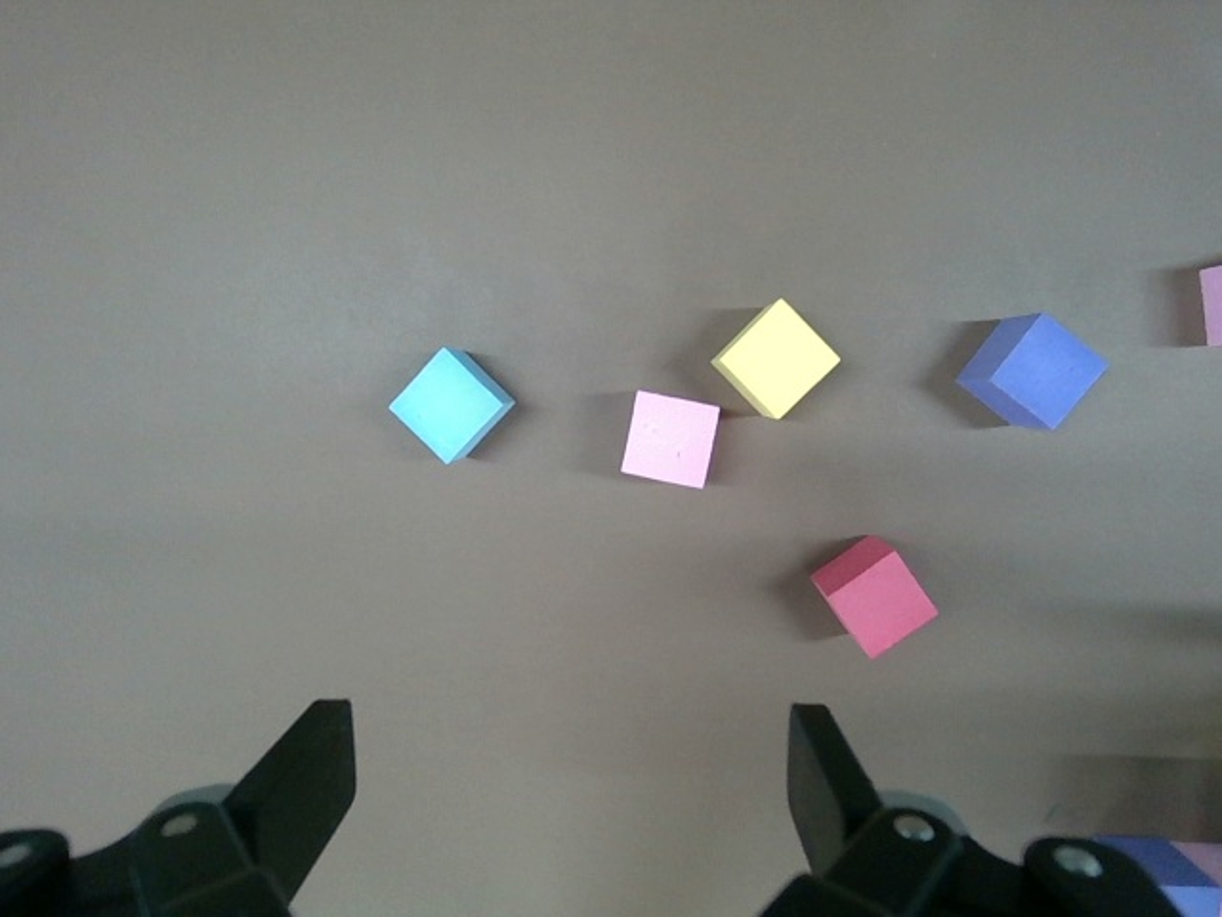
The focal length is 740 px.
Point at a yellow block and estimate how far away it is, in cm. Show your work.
Location: (778, 358)
Edge pixels: (742, 394), (809, 327)
Size in the image = sqrt((809 - 742)^2 + (394 - 327)^2) = 95 px
Actual size: about 6.6 cm
Distance = focal length * actual size / size in the image = 740 * 6.6 / 95 = 51.4 cm
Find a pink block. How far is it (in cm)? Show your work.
Location: (673, 430)
Edge pixels: (661, 481), (679, 399)
Size in the image = sqrt((679 - 661)^2 + (481 - 399)^2) = 84 px
Actual size: about 6.0 cm
Distance = focal length * actual size / size in the image = 740 * 6.0 / 84 = 52.9 cm
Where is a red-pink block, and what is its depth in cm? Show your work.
Location: (871, 591)
Edge pixels: (845, 553), (904, 637)
Size in the image = sqrt((904 - 845)^2 + (637 - 553)^2) = 103 px
Actual size: about 7.6 cm
Distance = focal length * actual size / size in the image = 740 * 7.6 / 103 = 54.6 cm
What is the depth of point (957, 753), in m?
0.614
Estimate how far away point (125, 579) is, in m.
0.615
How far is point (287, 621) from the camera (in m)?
0.616
